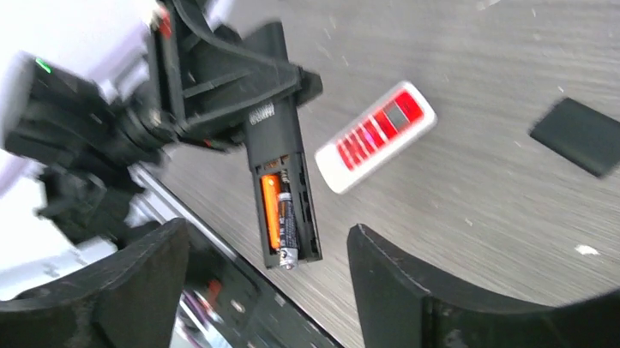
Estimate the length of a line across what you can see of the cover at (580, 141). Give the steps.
Real size ≈ 4.1 cm
Edge pixels: (570, 160), (599, 112)
Size in pixels = √((599 − 570)² + (160 − 112)²) = 56 px
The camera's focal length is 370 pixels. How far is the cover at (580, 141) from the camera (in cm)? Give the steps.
Depth = focal length × real size ÷ size in pixels = 370 × 4.1 ÷ 56 = 27.1 cm
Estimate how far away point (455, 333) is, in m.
0.065
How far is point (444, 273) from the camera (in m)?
0.093
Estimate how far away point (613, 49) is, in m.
0.286
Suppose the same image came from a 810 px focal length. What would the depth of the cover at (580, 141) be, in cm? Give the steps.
Depth = focal length × real size ÷ size in pixels = 810 × 4.1 ÷ 56 = 59.3 cm
